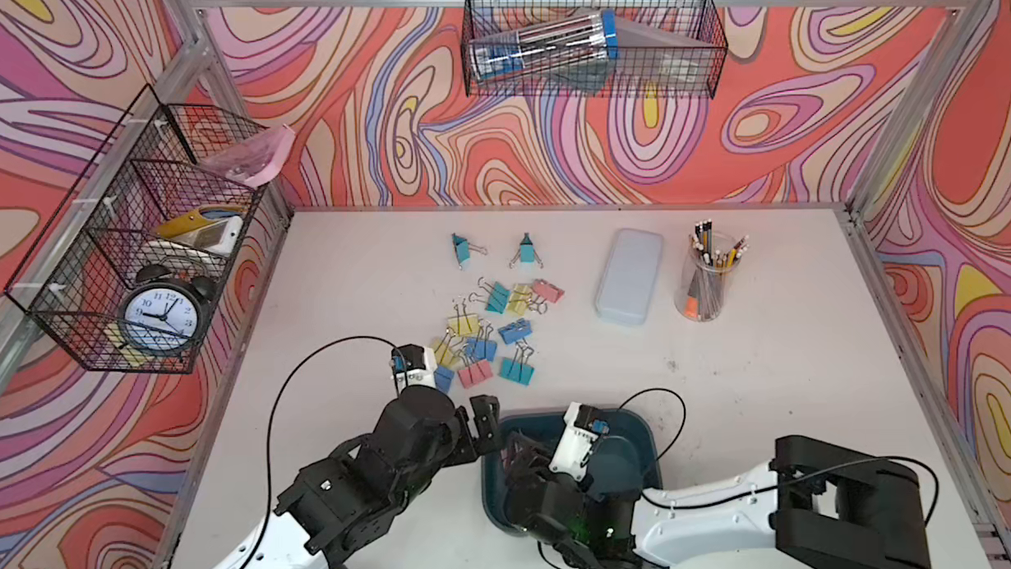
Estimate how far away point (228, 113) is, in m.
0.832
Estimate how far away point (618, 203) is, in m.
1.258
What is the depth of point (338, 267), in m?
1.378
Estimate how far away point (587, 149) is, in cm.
116.7
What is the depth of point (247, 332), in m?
1.082
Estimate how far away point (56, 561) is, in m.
0.692
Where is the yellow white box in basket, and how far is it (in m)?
(218, 231), 0.752 m
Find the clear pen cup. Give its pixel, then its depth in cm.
(710, 260), 93.3 cm
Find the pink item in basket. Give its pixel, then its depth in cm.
(254, 160), 78.6 cm
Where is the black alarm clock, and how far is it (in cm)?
(161, 316), 68.6 cm
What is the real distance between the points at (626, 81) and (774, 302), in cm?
47.3
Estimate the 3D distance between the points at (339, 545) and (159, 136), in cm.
62.4
